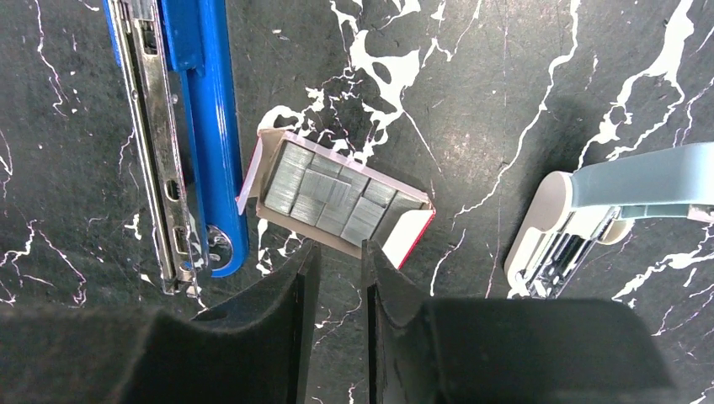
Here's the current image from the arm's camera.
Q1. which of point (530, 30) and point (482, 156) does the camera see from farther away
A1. point (482, 156)

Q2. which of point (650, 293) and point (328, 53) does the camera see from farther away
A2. point (650, 293)

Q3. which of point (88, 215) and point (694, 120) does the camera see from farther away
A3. point (88, 215)

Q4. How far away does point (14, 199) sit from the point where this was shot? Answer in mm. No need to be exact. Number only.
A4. 186

